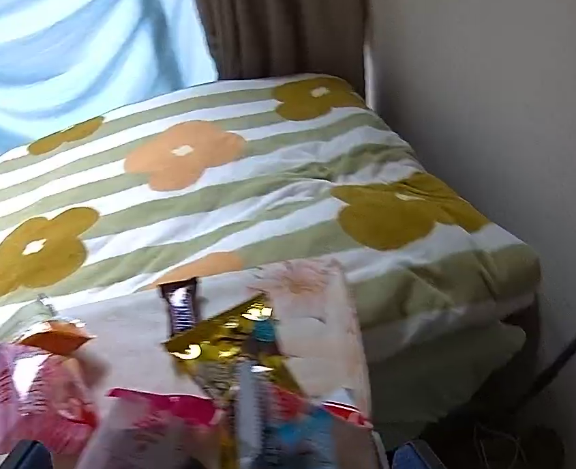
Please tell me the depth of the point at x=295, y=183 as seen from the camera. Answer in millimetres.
802
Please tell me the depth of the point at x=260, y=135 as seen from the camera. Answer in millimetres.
953
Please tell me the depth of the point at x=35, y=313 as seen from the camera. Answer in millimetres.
333
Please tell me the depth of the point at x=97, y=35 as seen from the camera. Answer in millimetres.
1230
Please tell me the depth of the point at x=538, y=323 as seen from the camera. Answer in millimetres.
716
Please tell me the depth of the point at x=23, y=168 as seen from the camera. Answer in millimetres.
989
